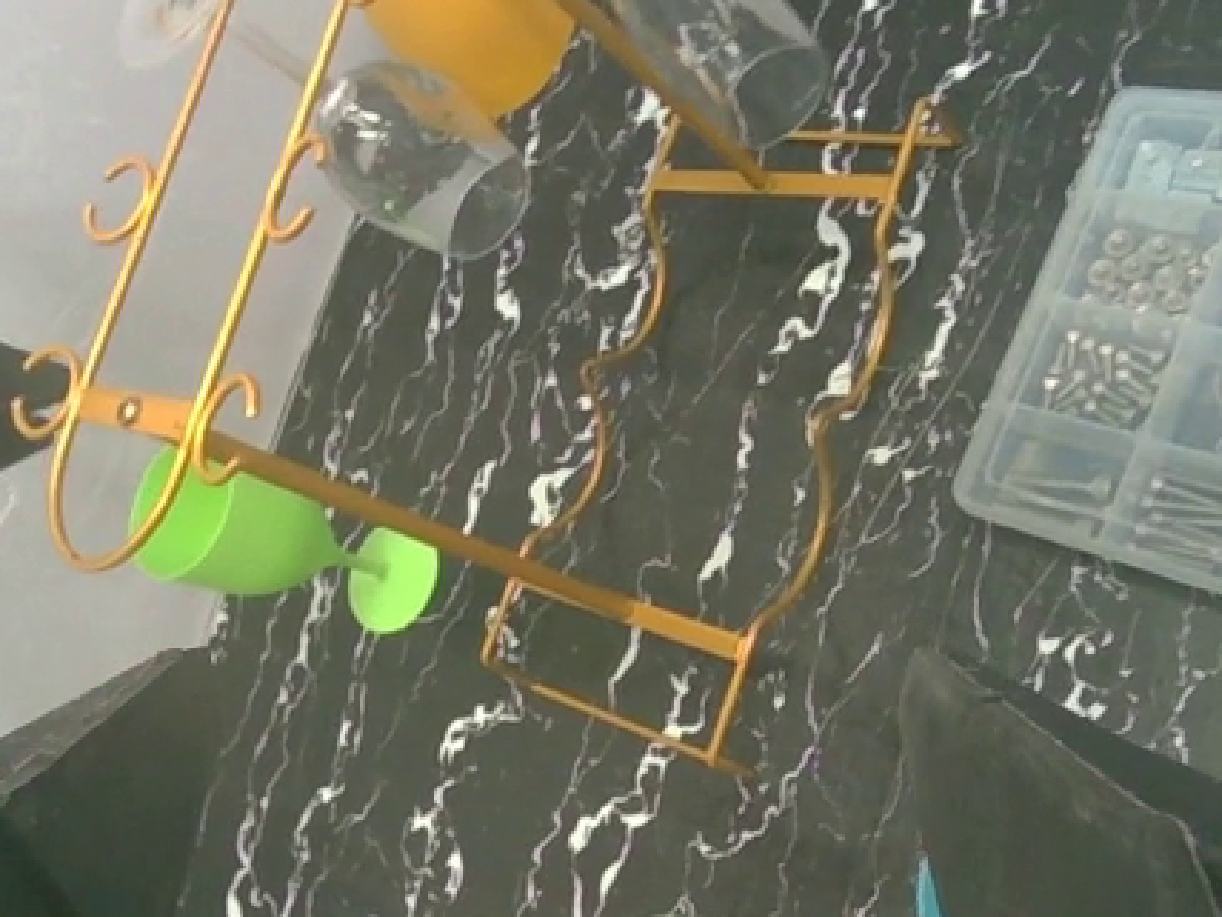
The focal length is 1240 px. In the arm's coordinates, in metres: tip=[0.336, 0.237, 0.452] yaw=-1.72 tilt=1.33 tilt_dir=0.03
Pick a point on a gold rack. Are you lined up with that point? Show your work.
Gold rack: at (181, 421)
Going straight down, the gripper lands at: (1206, 900)
Gap right in the picture ≈ -0.204 m
Gap up in the picture ≈ 0.132 m
Picture right, in the arm's axes = (cos(yaw), sin(yaw)) = (cos(-1.72), sin(-1.72)) = (-0.149, -0.989)
Picture up, in the arm's axes = (-sin(yaw), cos(yaw)) = (0.989, -0.149)
Move = gap right · picture right + gap up · picture up = -0.204 · (-0.149, -0.989) + 0.132 · (0.989, -0.149) = (0.161, 0.182) m
Target = tip + move = (0.336, 0.237) + (0.161, 0.182) = (0.497, 0.419) m
Length of the move = √(0.161² + 0.182²) = 0.243 m
Lined up (within 0.02 m)? 0.243 ≥ 0.02, so no
